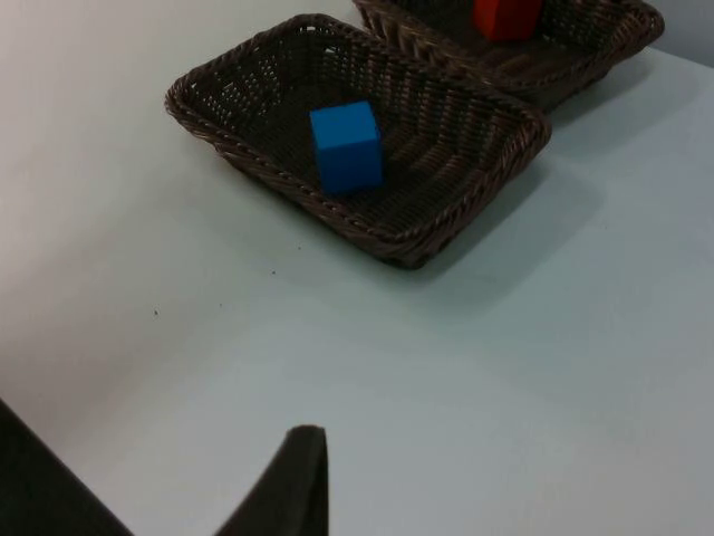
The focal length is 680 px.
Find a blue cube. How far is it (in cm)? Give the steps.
Location: (346, 133)
Opposite edges: (341, 106), (356, 188)
Apparent size = √((356 - 341)² + (188 - 106)²) = 83 px
True size ≈ 6.7 cm
Depth = focal length × true size / apparent size = 680 × 6.7 / 83 = 54.9 cm
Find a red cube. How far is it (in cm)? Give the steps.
Location: (502, 19)
Opposite edges: (473, 20), (537, 20)
Apparent size = 537 - 473 = 64 px
True size ≈ 6.5 cm
Depth = focal length × true size / apparent size = 680 × 6.5 / 64 = 69.1 cm
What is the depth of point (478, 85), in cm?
56.5
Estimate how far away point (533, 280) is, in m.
0.510
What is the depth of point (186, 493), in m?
0.413
